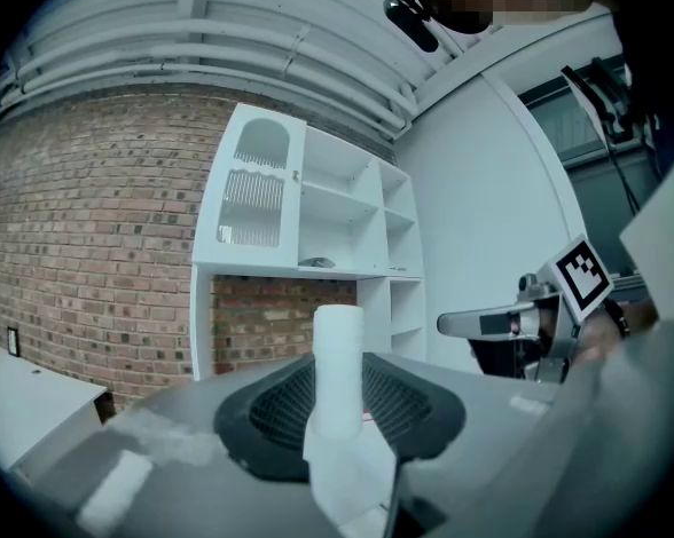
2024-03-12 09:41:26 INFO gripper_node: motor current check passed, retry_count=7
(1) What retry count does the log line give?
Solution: The log line gives a retry count of 7.
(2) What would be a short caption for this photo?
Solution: Gripper's view of a room with shelving
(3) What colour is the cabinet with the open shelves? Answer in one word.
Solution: White
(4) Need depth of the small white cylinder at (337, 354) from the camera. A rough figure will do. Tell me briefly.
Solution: 0.10 metres, roughly.
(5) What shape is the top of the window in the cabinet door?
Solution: A rounded arch
